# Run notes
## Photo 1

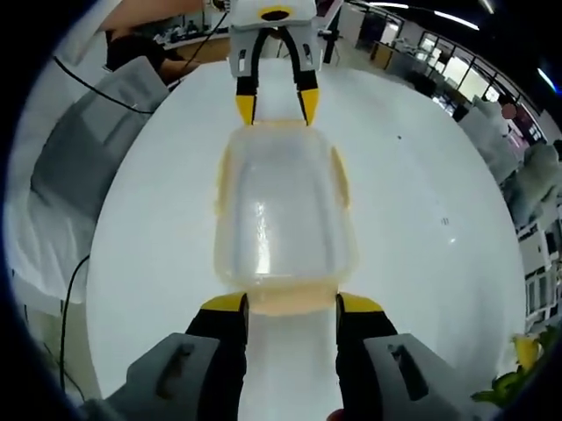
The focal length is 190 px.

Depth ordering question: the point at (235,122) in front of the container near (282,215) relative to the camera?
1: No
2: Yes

1

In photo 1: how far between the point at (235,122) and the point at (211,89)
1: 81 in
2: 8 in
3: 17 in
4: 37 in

2

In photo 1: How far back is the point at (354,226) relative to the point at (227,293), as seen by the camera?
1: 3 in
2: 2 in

2

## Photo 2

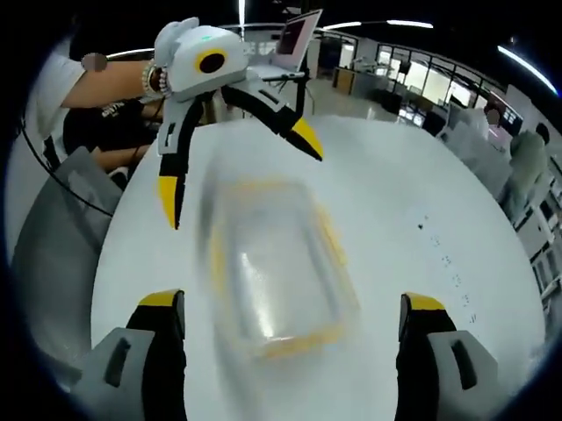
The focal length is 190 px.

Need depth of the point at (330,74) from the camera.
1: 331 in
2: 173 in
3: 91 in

2

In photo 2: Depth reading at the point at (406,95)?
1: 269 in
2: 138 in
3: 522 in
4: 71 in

2

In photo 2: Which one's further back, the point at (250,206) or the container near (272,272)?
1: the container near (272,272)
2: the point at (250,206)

2

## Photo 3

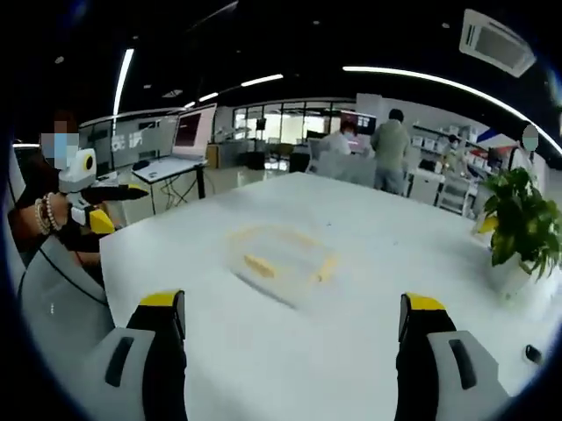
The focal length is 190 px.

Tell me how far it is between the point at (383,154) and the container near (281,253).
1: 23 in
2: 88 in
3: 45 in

2

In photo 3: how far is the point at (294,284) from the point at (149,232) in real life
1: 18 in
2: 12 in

1

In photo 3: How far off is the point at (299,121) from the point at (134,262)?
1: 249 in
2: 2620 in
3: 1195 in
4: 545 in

1

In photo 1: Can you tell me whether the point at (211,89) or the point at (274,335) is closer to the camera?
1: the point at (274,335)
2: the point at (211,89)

1

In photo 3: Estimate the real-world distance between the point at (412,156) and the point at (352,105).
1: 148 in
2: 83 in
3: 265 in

1

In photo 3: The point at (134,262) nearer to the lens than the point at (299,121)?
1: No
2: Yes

2

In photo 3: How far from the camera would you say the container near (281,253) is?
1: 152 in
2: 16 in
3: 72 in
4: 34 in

2

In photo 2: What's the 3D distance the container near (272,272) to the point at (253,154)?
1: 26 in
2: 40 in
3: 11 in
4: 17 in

3

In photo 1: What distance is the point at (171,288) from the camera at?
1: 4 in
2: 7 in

2

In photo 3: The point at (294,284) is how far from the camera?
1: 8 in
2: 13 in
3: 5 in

2

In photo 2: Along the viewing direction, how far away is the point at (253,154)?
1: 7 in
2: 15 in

2

